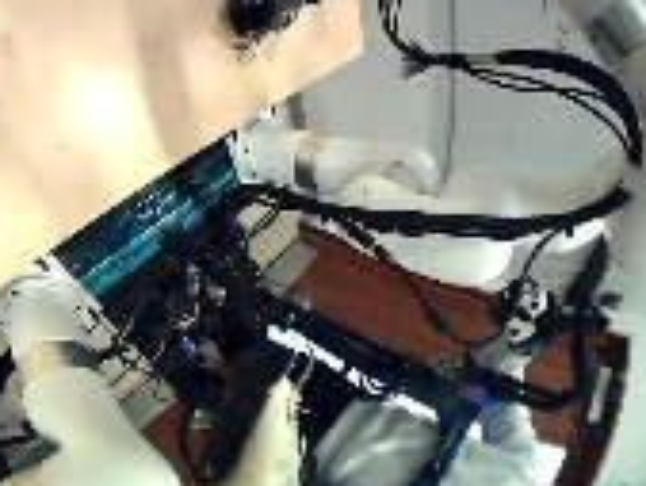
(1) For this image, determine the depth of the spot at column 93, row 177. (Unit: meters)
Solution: About 0.257 m
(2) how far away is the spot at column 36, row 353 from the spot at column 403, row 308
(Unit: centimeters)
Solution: About 177.2 cm
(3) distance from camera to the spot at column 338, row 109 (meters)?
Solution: About 1.324 m
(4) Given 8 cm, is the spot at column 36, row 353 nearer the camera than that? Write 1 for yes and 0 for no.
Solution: 0
